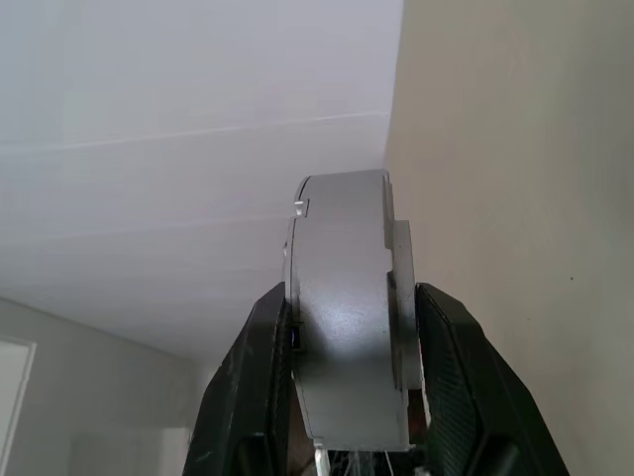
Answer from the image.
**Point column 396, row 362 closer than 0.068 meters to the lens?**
no

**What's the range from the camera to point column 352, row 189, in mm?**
Roughly 100 millimeters.

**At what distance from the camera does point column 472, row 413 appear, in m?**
That's 0.064 meters.

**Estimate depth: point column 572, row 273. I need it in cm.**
Estimated at 19.9 centimeters.

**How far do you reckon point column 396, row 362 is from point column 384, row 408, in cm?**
Somewhere around 1.2 centimeters.

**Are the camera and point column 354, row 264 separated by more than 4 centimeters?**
yes

